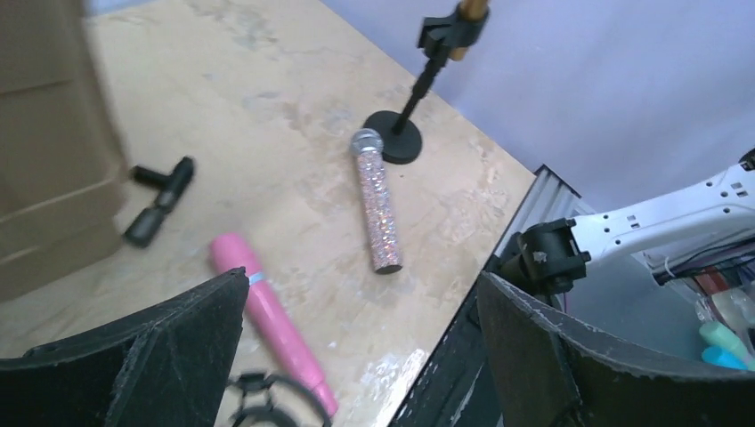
- the pink microphone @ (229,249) lateral side relative to the gripper: left
- fingertip-to-black stand @ (449,33) distance (inches): 16.7
- sensor-to-pink microphone distance (inches): 17.1
